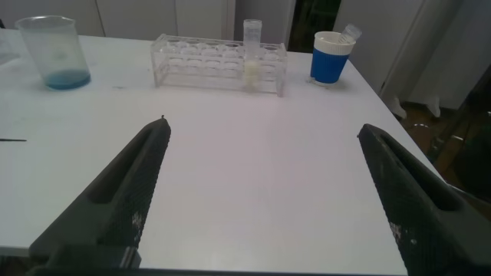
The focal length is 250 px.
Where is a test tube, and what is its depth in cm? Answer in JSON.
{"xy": [351, 33], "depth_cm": 46.9}
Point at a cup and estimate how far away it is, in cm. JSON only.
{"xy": [48, 31], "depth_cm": 37.2}
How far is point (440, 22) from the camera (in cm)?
143.4
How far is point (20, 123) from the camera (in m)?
0.355
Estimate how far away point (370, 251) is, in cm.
23.8
